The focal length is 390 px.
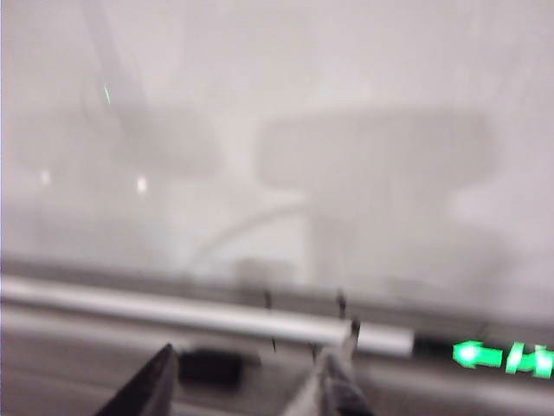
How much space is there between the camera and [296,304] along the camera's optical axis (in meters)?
0.20

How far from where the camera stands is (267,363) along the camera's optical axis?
20.8 centimetres

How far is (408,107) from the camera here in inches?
4.83

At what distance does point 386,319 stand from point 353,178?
82 mm

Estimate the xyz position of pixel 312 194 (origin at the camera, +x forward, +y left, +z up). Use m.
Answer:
(0.154, -0.012, 0.005)

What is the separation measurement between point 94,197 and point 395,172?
0.442ft

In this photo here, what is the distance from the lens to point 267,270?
0.19 meters

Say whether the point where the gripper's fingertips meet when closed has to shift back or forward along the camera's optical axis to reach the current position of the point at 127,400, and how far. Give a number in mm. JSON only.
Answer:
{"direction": "back", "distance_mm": 35}

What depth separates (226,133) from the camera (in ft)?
0.47

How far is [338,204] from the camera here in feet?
0.50

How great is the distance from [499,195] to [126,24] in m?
0.14

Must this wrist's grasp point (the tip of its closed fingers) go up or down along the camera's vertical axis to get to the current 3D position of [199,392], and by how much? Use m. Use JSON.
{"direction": "down", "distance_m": 0.050}

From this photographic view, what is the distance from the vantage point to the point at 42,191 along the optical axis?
0.19 m

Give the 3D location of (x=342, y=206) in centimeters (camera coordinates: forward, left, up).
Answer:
(15.4, -2.3, 0.0)

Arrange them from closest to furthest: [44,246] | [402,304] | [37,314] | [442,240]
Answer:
[442,240] < [402,304] < [44,246] < [37,314]

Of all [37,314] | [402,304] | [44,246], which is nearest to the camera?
[402,304]

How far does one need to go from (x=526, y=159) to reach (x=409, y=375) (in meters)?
0.12

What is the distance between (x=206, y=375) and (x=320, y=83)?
156 mm

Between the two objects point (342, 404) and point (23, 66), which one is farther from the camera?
point (23, 66)

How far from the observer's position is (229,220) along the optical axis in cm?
17.3

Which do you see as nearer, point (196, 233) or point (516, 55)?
point (516, 55)

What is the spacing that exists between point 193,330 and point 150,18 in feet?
0.54

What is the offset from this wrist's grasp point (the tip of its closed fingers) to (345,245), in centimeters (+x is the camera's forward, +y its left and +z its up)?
(5.6, -3.6, 2.8)

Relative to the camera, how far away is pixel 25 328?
24.5 cm

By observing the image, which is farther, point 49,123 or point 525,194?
point 49,123

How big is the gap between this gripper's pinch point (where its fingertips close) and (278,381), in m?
0.10

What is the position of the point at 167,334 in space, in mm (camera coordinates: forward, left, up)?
(228, 66, -73)
